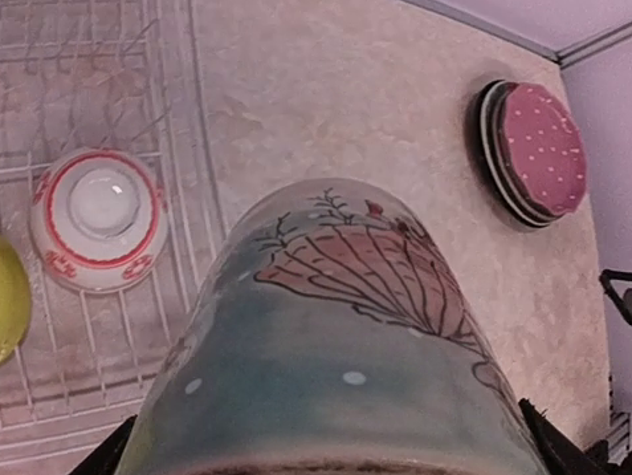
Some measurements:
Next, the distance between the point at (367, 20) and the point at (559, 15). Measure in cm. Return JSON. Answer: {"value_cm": 41.6}
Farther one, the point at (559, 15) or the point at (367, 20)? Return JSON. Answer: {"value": "point at (559, 15)"}
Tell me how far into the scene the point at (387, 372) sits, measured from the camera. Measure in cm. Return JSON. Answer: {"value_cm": 6.8}
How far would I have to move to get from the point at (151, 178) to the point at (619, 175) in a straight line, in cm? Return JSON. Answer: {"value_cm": 83.4}
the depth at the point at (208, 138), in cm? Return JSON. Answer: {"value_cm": 41.8}
